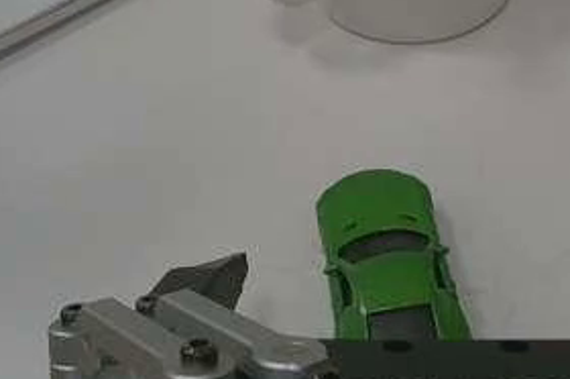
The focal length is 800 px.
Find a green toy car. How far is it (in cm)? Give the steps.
Pixel: (387, 265)
Opposite edges: (326, 270), (445, 249)
Size in pixels = √((445 - 326)² + (270 - 249)²) = 121 px
Physical size ≈ 3.5 cm
Distance = focal length · physical size / size in pixels = 800 · 3.5 / 121 = 23.1 cm
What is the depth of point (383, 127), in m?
0.304
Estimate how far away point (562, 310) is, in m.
0.247
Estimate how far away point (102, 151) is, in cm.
29.7
